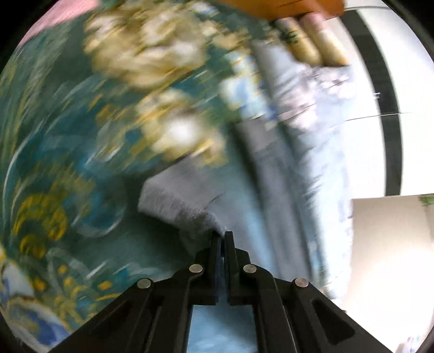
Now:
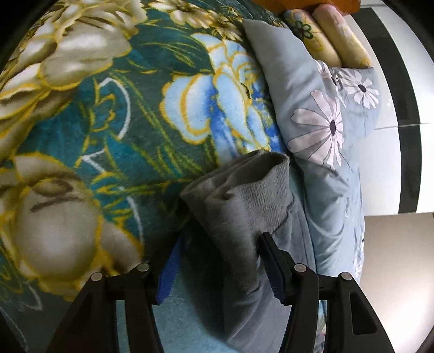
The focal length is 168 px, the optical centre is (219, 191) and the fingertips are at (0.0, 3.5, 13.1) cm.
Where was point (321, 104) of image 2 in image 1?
[296, 94]
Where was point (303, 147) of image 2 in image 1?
[283, 118]
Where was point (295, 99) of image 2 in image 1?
[280, 91]
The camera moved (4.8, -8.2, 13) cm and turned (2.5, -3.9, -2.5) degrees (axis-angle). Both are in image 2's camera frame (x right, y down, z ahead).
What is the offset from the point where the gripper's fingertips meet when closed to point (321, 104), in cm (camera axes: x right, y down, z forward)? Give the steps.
Match in image 1: (296, 94)
Lens distortion: too large to triangulate
Depth ≈ 18.6 cm
Right of the camera ≈ 14.6 cm
Down from the camera ≈ -12.6 cm
Offset = (right, down, depth) - fingertips = (14.6, -12.6, 18.6) - (0.0, 3.5, 13.1) = (14.6, -16.1, 5.5) cm
Between the fingers? no
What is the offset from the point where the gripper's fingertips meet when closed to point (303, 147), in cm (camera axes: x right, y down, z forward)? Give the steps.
Match in image 1: (283, 118)
Lens distortion: too large to triangulate
Depth ≈ 20.8 cm
Right of the camera ≈ 11.7 cm
Down from the camera ≈ -6.2 cm
Offset = (right, down, depth) - fingertips = (11.7, -6.2, 20.8) - (0.0, 3.5, 13.1) = (11.7, -9.7, 7.7) cm
Between the fingers? no
